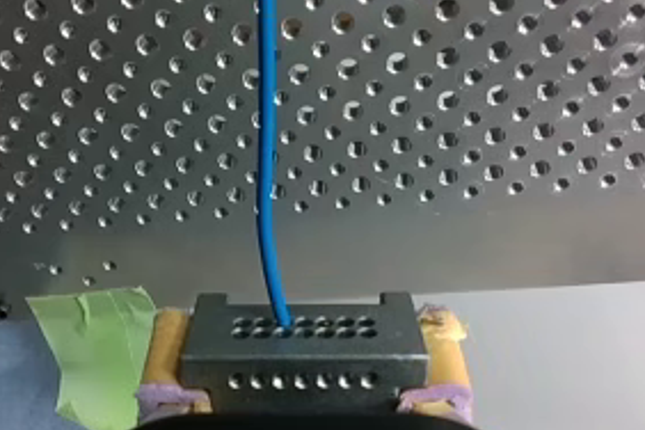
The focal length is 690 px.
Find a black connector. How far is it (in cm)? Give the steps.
Pixel: (303, 346)
Edges: (181, 352), (426, 352)
Size in the image = 426 - 181 = 245 px
True size ≈ 3.7 cm
Depth = focal length * true size / size in the image = 690 * 3.7 / 245 = 10.4 cm
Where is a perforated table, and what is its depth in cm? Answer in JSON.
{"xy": [554, 113], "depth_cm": 29.0}
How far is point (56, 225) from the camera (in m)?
0.348
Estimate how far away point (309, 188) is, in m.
0.324
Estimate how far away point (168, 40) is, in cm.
27.9
